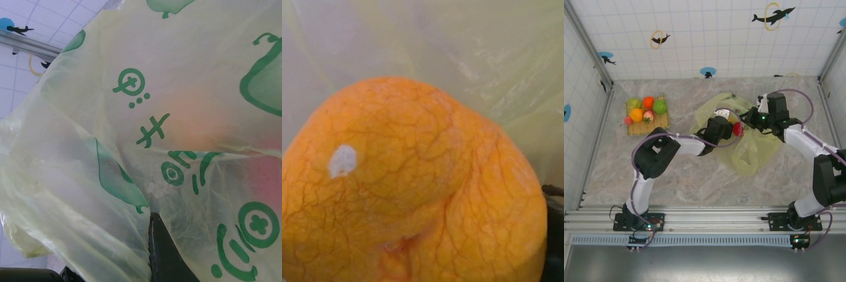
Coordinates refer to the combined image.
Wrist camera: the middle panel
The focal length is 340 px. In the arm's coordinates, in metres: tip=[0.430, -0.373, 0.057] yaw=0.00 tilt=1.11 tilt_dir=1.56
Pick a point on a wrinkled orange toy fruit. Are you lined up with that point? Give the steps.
Wrinkled orange toy fruit: at (408, 189)
Going straight down, the gripper lands at: (407, 211)
Offset right in the picture ≈ 0.000 m
Offset up in the picture ≈ -0.003 m
Picture right, in the arm's axes = (cos(yaw), sin(yaw)) = (cos(0.00), sin(0.00)) = (1.000, 0.000)
Picture up, in the arm's axes = (-sin(yaw), cos(yaw)) = (0.000, 1.000)
Move = offset right × picture right + offset up × picture up = 0.000 × (1.000, 0.000) + (-0.003) × (0.000, 1.000) = (0.000, -0.003) m
Goal = tip + move = (0.430, -0.373) + (0.000, -0.003) = (0.430, -0.376) m
Distance to move = √(0.000² + (-0.003)²) = 0.003 m
Lined up (within 0.02 m)? 0.003 < 0.02, so yes
